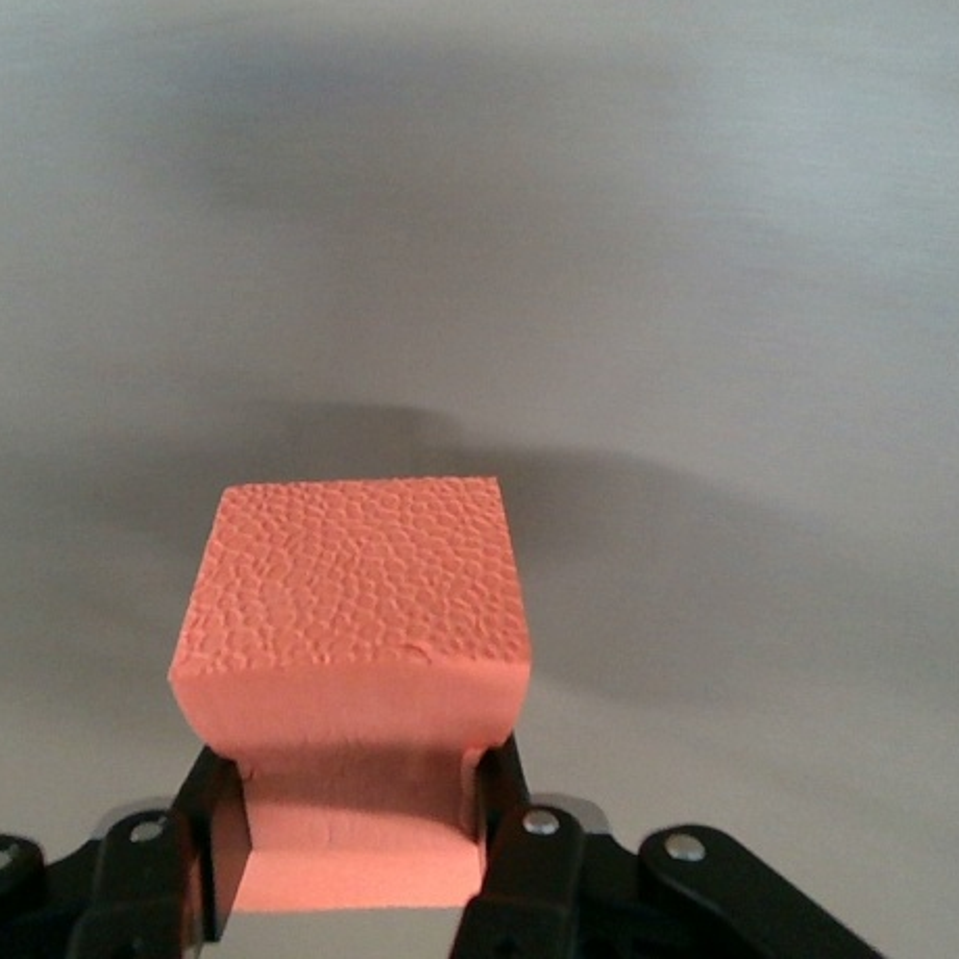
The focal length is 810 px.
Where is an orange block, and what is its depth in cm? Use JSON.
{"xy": [351, 661], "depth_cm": 13.1}
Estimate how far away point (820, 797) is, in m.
0.250
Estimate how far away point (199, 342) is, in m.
0.235
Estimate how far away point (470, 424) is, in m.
0.228
